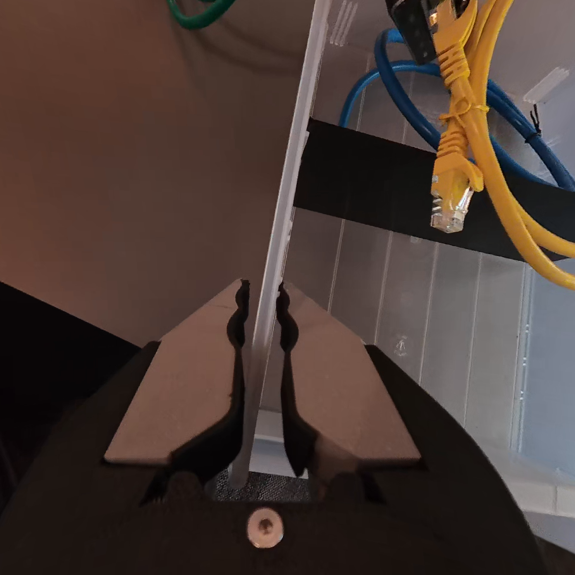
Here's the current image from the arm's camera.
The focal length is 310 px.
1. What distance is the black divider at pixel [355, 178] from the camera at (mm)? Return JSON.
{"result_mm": 183}
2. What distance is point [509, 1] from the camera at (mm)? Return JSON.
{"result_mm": 130}
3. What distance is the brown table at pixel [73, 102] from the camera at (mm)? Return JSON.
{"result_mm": 197}
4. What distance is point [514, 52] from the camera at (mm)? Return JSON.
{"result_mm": 243}
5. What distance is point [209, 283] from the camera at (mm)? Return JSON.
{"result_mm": 194}
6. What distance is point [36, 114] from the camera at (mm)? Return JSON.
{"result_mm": 191}
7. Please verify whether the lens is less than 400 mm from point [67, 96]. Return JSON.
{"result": true}
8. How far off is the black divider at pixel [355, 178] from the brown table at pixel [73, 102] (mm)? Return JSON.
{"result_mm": 181}
